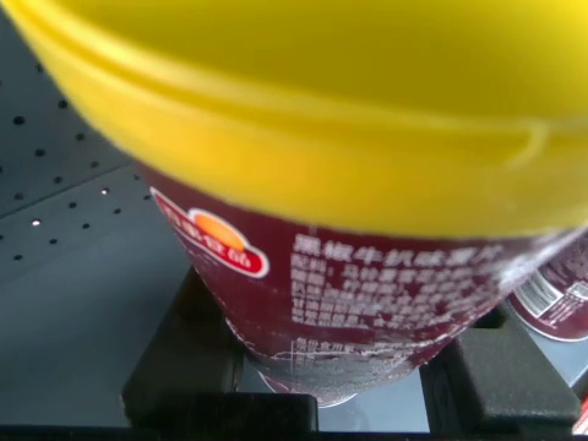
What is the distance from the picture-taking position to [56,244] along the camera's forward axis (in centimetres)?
29.5

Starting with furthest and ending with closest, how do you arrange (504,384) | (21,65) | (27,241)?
(27,241) > (21,65) > (504,384)

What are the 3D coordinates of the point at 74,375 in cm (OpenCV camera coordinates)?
(-14.3, 10.1, 25.6)

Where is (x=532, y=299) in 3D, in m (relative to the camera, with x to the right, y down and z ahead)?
(0.161, 0.054, 0.269)

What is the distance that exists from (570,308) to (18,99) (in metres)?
0.350

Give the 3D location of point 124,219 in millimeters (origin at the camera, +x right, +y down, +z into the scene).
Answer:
(-135, 0, 318)

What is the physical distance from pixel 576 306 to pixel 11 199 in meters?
0.364

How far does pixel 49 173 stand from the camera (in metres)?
0.258

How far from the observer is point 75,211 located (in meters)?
0.287

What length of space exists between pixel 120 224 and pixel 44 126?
4.01 inches

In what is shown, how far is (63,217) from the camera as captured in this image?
284mm

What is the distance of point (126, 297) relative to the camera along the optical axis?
0.950 feet

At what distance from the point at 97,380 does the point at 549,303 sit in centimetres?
29.9

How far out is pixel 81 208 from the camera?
0.290 m

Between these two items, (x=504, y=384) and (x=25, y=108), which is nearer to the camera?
(x=504, y=384)

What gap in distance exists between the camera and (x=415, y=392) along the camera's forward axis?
0.248 metres

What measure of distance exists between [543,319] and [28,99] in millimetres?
347

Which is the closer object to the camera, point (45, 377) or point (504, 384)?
point (504, 384)

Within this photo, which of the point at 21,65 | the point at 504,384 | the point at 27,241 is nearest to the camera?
the point at 504,384

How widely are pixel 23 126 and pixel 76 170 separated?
45mm

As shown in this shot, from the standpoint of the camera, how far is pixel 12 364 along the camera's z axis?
0.840ft

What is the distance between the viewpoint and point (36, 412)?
242mm
